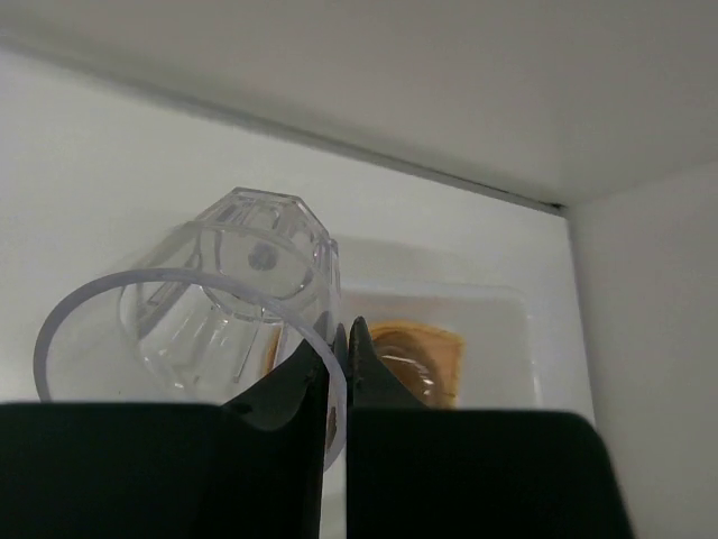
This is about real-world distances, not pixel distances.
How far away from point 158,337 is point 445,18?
14.16 inches

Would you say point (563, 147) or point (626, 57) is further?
point (563, 147)

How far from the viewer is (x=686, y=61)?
0.467 meters

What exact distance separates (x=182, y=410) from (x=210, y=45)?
1.500ft

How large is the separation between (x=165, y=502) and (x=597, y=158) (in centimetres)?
80.2

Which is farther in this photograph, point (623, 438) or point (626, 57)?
point (623, 438)

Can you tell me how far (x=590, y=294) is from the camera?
0.880 metres

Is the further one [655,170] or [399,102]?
[655,170]

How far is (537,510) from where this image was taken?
30mm

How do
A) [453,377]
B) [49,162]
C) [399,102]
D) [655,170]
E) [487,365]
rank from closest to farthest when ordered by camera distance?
1. [49,162]
2. [399,102]
3. [453,377]
4. [487,365]
5. [655,170]

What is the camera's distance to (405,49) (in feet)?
1.417

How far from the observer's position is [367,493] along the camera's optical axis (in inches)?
1.18

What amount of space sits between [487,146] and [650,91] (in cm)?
20.6

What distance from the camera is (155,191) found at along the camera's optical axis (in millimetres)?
471

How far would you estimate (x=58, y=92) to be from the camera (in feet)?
1.431

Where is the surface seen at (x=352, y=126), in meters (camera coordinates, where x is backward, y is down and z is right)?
(-0.578, -0.193, -0.008)

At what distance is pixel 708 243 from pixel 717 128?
196mm

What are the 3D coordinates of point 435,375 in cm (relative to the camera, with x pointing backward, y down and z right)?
(-59.5, 13.8, 10.4)

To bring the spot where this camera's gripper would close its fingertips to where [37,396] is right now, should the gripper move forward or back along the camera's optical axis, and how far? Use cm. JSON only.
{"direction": "forward", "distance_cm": 22.8}

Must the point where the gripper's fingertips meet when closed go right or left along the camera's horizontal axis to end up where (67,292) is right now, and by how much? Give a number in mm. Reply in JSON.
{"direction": "left", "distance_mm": 265}

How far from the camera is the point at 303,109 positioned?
0.532 m

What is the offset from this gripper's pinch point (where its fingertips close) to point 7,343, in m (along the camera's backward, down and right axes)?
(-0.225, 0.043, -0.296)

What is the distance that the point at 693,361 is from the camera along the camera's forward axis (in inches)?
28.71

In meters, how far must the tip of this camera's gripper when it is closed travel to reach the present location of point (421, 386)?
0.465

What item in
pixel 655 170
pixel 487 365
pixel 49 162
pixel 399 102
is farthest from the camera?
pixel 655 170

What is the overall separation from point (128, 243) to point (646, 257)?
835 mm

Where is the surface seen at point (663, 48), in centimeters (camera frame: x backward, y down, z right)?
(-44.4, -22.9, 31.0)
